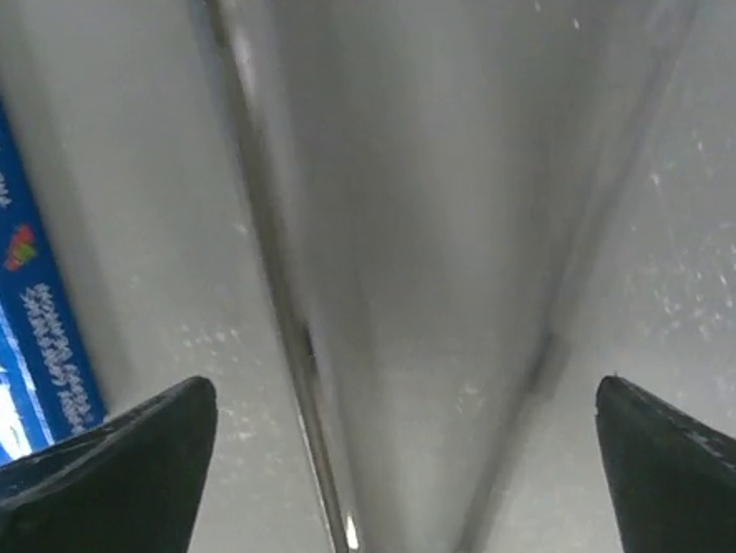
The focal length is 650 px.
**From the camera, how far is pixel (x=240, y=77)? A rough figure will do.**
147 mm or so.

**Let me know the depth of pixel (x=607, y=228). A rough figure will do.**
Depth: 145 mm.

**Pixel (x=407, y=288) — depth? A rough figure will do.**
It's about 158 mm away.

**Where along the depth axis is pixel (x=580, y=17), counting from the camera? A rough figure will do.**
Around 131 mm.

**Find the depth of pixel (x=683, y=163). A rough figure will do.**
Depth: 138 mm.

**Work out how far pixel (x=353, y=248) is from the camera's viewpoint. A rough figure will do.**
Its depth is about 156 mm.

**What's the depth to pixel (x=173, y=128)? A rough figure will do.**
It's about 153 mm away.

